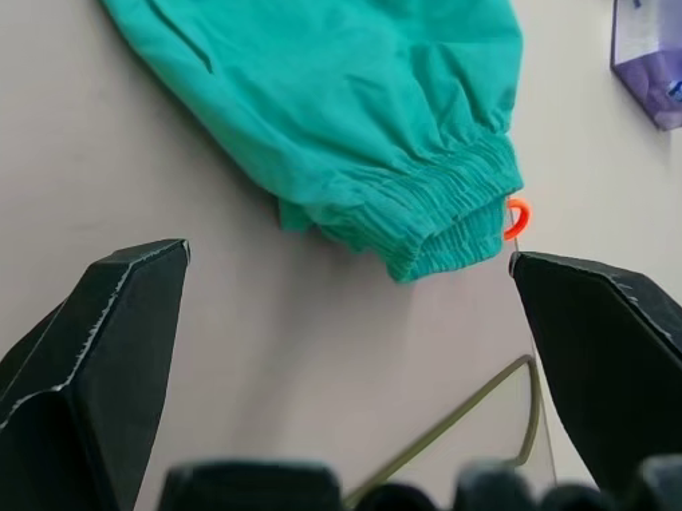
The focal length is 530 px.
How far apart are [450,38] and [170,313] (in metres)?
0.19

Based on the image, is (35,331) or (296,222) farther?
(296,222)

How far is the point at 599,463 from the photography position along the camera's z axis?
0.08 m

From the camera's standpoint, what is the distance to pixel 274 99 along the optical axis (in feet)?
0.57

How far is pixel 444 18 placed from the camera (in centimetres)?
22.7

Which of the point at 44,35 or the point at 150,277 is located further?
the point at 44,35

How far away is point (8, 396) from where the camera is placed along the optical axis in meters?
0.06

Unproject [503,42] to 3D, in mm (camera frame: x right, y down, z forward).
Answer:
(69, -91, 223)

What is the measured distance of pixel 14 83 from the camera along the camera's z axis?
0.442 feet

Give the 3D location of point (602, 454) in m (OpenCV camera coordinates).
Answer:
(0.037, 0.028, 0.077)

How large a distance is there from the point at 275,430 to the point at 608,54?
0.44 metres

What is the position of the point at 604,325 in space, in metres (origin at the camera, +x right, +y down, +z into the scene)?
(0.036, 0.010, 0.075)

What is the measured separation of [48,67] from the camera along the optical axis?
0.14 m

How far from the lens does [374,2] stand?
0.724 feet

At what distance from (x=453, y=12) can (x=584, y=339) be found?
0.620 feet

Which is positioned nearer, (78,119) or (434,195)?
(78,119)

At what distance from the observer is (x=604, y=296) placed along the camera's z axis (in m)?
0.07

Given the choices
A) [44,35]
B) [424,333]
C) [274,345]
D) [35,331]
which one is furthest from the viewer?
[424,333]

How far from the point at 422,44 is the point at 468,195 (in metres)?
0.07

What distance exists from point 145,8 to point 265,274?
3.73 inches

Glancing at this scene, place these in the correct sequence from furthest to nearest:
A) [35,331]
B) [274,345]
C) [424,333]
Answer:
[424,333]
[274,345]
[35,331]

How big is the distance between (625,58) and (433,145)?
34.1 cm

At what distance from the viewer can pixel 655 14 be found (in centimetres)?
44.4
